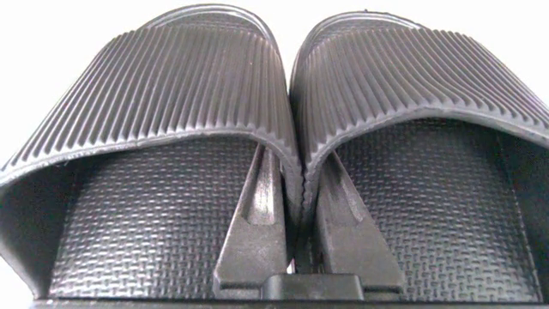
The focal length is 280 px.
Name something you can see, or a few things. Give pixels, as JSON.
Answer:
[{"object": "straps", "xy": [171, 86]}, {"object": "footbeds", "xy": [147, 214]}]

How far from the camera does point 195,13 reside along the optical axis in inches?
5.78
